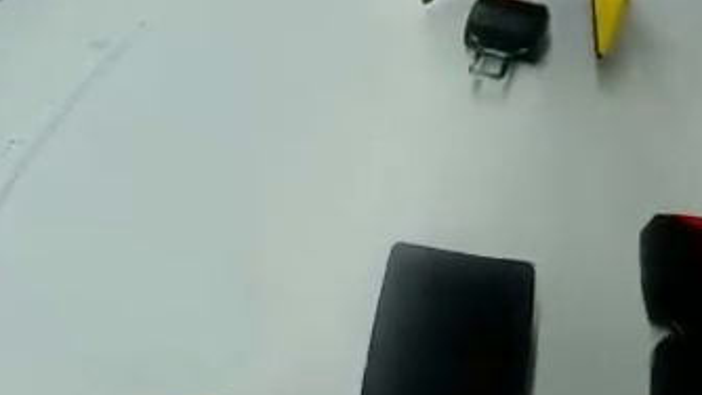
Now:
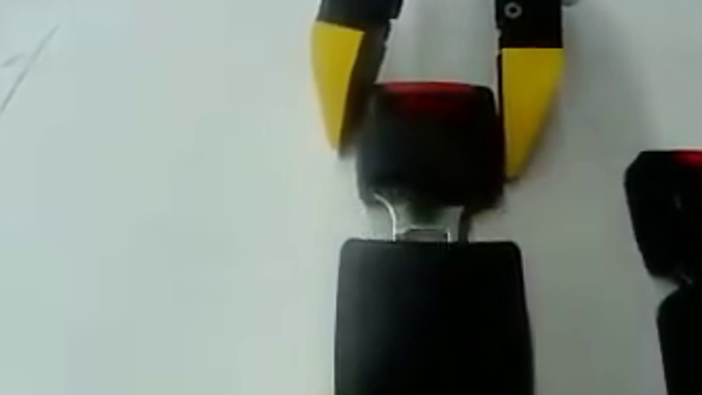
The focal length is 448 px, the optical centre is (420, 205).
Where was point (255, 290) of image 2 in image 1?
[306, 282]
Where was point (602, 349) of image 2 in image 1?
[596, 380]
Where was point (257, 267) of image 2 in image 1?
[311, 263]
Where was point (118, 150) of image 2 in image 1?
[199, 142]
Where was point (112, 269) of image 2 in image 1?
[179, 243]
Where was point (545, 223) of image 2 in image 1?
[564, 266]
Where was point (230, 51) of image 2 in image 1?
[311, 75]
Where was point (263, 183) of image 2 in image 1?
[328, 194]
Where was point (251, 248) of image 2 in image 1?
[308, 246]
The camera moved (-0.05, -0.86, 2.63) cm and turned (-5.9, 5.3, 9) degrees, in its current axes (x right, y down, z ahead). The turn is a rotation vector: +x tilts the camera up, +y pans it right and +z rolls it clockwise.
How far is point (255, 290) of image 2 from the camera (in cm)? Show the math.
In image 1: (306, 282)
Lens distortion: too large to triangulate
Depth by eye ≈ 14.7 cm
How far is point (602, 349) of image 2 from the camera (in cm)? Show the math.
In image 1: (596, 380)
Lens distortion: too large to triangulate
Depth by eye ≈ 13.7 cm
